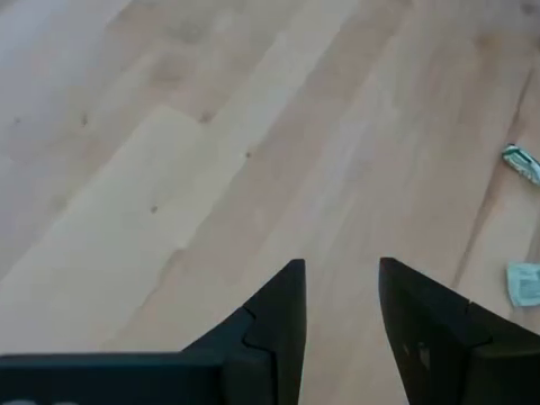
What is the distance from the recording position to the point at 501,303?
255 millimetres

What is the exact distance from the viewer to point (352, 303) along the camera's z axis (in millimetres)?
257

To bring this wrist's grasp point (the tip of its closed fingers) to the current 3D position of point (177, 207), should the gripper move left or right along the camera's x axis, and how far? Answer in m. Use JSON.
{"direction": "left", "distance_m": 0.091}

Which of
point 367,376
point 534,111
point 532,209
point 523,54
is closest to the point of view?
point 367,376

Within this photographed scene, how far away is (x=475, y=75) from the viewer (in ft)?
1.112

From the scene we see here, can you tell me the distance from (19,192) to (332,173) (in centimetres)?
23.8

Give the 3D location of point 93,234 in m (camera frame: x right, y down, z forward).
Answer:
(-0.127, 0.023, 0.277)

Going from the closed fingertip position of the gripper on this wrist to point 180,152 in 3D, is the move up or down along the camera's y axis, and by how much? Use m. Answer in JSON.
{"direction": "up", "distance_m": 0.061}

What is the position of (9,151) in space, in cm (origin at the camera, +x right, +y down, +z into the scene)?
(-20.0, -4.0, 30.2)

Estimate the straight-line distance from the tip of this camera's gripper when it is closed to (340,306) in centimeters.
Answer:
16.1

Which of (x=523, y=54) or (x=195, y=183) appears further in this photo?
(x=523, y=54)

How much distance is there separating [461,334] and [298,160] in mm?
249

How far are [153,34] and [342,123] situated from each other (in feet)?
0.637

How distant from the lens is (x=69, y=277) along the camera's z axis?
10.47 inches

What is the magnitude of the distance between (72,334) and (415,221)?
0.847 ft

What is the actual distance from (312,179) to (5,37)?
29.9 centimetres

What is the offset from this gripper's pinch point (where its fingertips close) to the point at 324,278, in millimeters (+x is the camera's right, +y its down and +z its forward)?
(19, 35, 156)

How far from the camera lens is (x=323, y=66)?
0.340 meters

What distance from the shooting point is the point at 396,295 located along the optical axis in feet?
0.282

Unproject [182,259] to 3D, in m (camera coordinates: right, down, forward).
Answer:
(-0.062, 0.041, 0.270)

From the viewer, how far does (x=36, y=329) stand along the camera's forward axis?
0.254 m

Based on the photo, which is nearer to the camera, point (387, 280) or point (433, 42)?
point (387, 280)

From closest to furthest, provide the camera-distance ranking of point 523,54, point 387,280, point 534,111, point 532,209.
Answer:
point 387,280 < point 532,209 < point 534,111 < point 523,54

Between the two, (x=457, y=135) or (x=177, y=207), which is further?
(x=457, y=135)

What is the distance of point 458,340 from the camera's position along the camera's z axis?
0.190 feet

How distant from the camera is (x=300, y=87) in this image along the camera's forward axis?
0.330 m

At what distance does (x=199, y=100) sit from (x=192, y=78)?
25 millimetres
